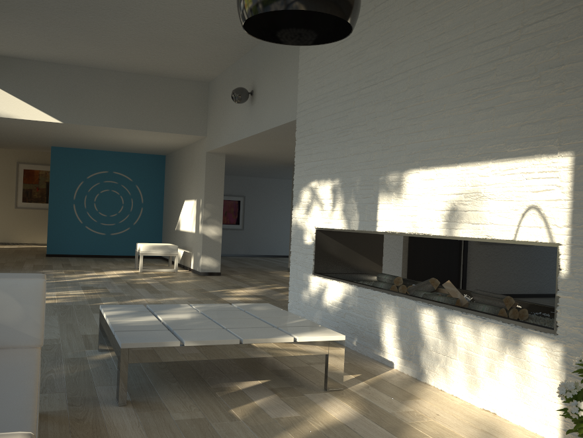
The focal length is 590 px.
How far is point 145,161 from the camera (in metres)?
12.2

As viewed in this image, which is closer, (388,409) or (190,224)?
(388,409)

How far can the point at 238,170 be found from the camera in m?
12.6

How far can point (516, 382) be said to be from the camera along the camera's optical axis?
2866 millimetres

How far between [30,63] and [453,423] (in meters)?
7.70

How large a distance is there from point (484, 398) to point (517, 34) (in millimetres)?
1851

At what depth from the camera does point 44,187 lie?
1502cm

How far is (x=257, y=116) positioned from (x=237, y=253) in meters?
7.50

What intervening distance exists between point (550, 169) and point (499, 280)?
572 centimetres

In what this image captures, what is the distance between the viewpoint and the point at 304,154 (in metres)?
5.31

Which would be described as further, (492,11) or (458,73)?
(458,73)

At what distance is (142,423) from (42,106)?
6.87 metres

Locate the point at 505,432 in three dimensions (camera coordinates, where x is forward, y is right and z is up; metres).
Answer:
(2.74, 0.99, -0.98)

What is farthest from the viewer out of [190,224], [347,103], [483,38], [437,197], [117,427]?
[190,224]

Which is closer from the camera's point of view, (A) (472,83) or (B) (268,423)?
(B) (268,423)

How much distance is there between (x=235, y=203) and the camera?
14.2 m

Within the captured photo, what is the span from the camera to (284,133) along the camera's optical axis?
22.7 ft

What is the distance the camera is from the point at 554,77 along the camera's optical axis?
2.74 m

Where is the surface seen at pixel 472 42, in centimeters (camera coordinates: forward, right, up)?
(327, 99, 97)

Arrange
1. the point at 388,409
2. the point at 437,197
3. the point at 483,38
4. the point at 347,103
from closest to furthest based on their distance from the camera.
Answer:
the point at 388,409 → the point at 483,38 → the point at 437,197 → the point at 347,103

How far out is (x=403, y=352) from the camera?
148 inches

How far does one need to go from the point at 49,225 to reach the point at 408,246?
7470 mm

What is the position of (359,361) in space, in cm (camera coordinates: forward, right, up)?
(399, 46, -96)
